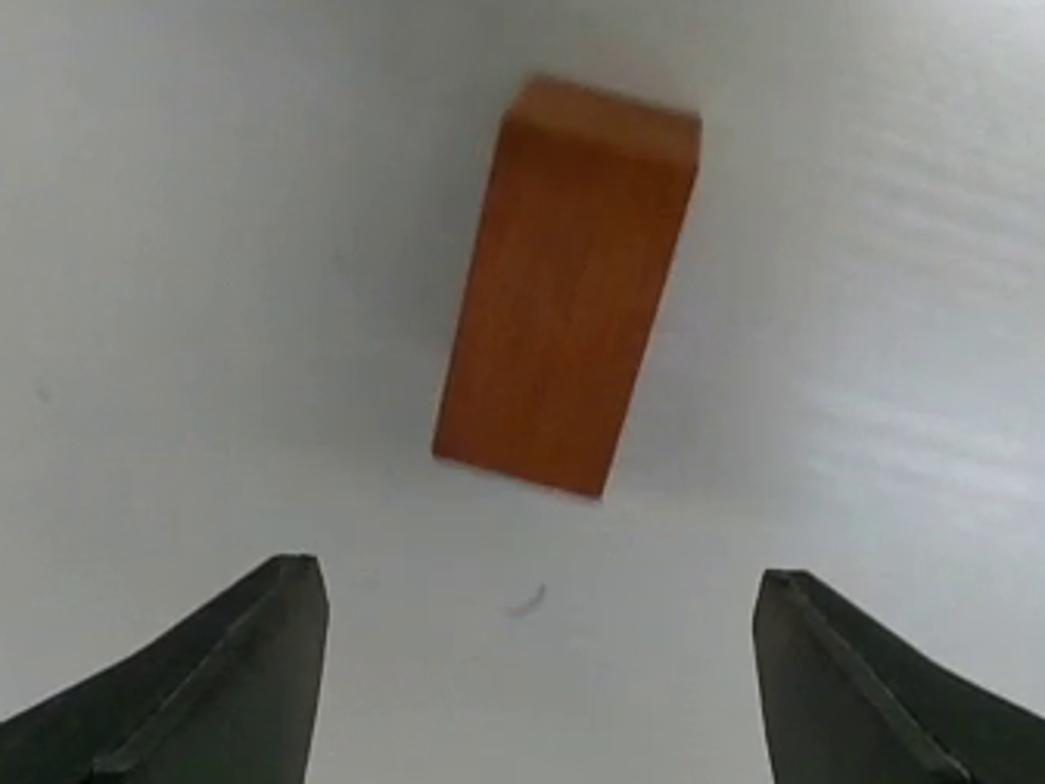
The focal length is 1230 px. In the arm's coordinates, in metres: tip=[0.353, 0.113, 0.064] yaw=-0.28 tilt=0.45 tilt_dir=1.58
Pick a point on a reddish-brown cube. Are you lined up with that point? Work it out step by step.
Reddish-brown cube: pixel (595, 166)
Where the gripper would land: (574, 428)
Error right in the picture ~ 0.003 m
Error up in the picture ~ 0.041 m
Picture right, in the arm's axes = (cos(yaw), sin(yaw)) = (cos(-0.28), sin(-0.28)) = (0.961, -0.276)
Picture up, in the arm's axes = (-sin(yaw), cos(yaw)) = (0.276, 0.961)
Move = error right * picture right + error up * picture up = 0.003 * (0.961, -0.276) + 0.041 * (0.276, 0.961) = (0.014, 0.039) m
New position = tip + move = (0.353, 0.113) + (0.014, 0.039) = (0.367, 0.152) m
Distance to move = sqrt(0.014**2 + 0.039**2) = 0.041 m
Lined up (within 0.02 m)? 0.041 >= 0.02, so no
